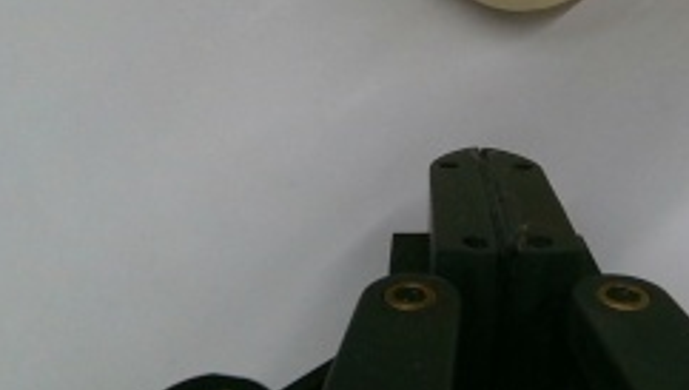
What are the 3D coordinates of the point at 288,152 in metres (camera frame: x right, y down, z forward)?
(-0.012, -0.009, 0.141)

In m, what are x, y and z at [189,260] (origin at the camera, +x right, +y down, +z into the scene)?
(-0.032, 0.014, 0.135)

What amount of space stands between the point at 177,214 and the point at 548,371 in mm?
90

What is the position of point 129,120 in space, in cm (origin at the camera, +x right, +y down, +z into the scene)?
(-5.0, -1.7, 15.5)

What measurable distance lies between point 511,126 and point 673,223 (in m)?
0.039

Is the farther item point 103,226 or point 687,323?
point 103,226

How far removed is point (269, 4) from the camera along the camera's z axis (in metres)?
0.161

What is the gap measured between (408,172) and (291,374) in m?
0.047

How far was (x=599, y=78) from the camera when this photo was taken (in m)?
0.129

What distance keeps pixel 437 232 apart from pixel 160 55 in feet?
0.344

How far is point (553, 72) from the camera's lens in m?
0.132

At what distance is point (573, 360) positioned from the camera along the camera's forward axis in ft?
0.242

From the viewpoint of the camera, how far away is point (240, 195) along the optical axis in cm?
13.9

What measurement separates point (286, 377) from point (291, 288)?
17mm

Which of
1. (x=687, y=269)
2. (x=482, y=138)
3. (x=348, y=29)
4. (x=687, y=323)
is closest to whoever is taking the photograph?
(x=687, y=323)

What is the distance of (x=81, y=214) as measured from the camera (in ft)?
0.482

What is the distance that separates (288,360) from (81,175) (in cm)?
6.9

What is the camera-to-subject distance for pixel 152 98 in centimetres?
15.7

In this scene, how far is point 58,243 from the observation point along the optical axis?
0.477 feet

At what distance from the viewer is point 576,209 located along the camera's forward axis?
0.118 metres

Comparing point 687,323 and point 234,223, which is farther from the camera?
point 234,223

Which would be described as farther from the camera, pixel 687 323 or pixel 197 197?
pixel 197 197

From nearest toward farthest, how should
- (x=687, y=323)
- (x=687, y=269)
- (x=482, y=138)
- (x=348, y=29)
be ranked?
1. (x=687, y=323)
2. (x=687, y=269)
3. (x=482, y=138)
4. (x=348, y=29)
